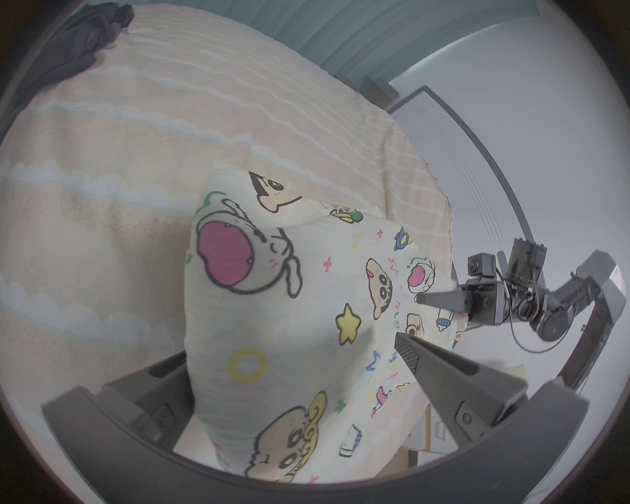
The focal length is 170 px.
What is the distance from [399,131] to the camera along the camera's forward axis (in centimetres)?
57.8

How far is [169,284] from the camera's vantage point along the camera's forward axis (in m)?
0.07

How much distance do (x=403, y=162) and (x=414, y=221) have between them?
250mm

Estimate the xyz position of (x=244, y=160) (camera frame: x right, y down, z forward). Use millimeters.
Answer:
(-61, -80, 131)

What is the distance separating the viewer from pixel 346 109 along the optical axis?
46.9cm

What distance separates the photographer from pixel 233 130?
133 millimetres

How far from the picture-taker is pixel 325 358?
3.02 inches

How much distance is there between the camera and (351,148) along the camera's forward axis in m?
0.32

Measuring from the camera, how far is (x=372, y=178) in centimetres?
32.4

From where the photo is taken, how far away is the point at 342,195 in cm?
21.7

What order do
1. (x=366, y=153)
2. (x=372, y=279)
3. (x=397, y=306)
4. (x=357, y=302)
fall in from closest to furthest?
1. (x=357, y=302)
2. (x=372, y=279)
3. (x=397, y=306)
4. (x=366, y=153)

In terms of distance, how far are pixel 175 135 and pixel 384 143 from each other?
612 millimetres

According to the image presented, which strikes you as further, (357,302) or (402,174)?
(402,174)

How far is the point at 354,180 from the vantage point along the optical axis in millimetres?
262

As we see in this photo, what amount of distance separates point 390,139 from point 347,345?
2.287 ft

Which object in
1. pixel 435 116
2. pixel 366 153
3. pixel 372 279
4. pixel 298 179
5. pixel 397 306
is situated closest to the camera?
pixel 372 279

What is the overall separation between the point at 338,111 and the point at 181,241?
52.1 cm

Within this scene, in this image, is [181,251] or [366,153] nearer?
[181,251]

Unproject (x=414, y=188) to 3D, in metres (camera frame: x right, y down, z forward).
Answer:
(0.317, -0.201, 0.473)

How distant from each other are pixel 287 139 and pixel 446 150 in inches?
41.34

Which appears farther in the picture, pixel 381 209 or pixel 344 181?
pixel 381 209

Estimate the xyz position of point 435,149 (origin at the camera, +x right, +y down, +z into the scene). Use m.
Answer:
(0.706, -0.597, 0.770)

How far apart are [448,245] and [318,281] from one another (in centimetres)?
64.8
